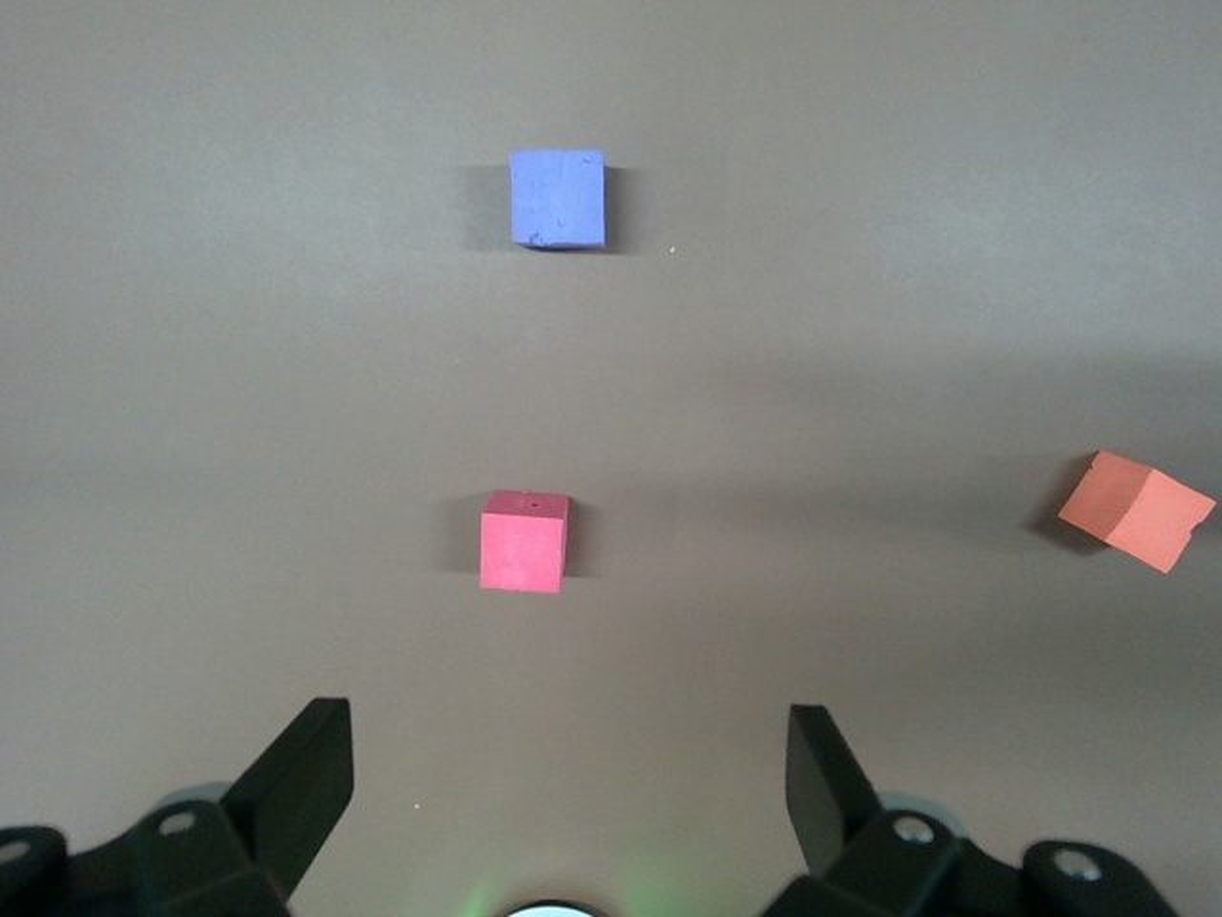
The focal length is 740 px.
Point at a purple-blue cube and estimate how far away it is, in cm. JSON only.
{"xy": [558, 201], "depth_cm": 48.5}
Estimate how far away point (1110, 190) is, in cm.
54.2
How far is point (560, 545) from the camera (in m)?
0.55
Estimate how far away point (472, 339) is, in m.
0.56
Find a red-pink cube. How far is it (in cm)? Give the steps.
Location: (526, 541)
Endpoints: (520, 591), (527, 492)
Size in the image = sqrt((527 - 520)**2 + (591 - 492)**2) = 99 px
Actual size ~ 7.6 cm
Depth = focal length * actual size / size in the image = 740 * 7.6 / 99 = 56.8 cm
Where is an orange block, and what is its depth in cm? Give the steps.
Location: (1140, 509)
Endpoints: (1116, 549), (1156, 469)
Size in the image = sqrt((1156 - 1116)**2 + (549 - 469)**2) = 89 px
Actual size ~ 6.5 cm
Depth = focal length * actual size / size in the image = 740 * 6.5 / 89 = 54.0 cm
